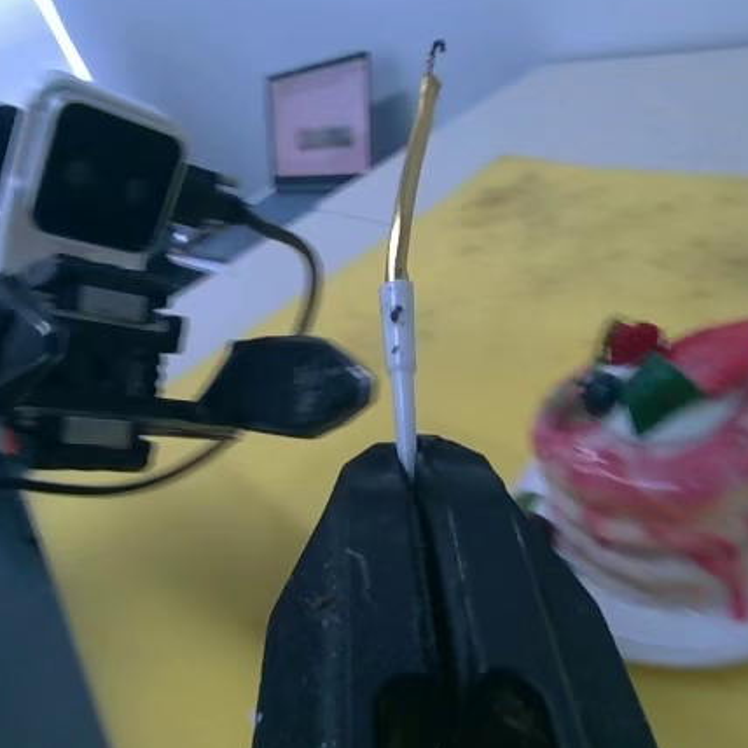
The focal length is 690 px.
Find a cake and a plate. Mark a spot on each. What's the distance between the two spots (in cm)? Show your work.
Cake: at (673, 453), depth ≈ 20.5 cm
Plate: at (654, 637), depth ≈ 22.4 cm
Gap in the image plane ≈ 6.2 cm
Depth gap = 22.4 − 20.5 = 1.9 cm
Straight-line distance = √(gap in the image plane² + depth gap²) = √(6.2² + 1.9²) = 6.5 cm
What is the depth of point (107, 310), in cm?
20.8
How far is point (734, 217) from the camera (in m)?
0.420
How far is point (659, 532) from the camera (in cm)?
21.1
